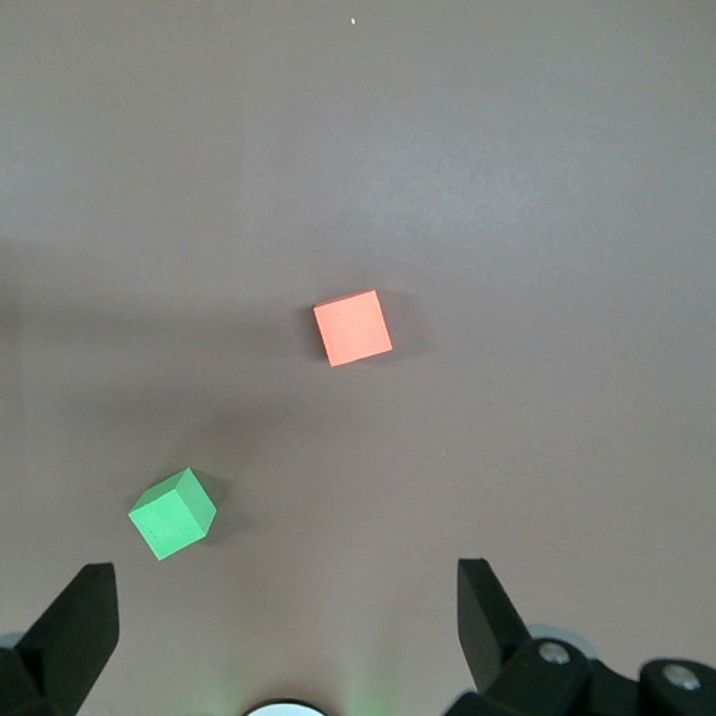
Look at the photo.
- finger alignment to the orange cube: 1.5 inches to the right / 2.1 inches up.
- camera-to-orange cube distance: 21.9 inches.
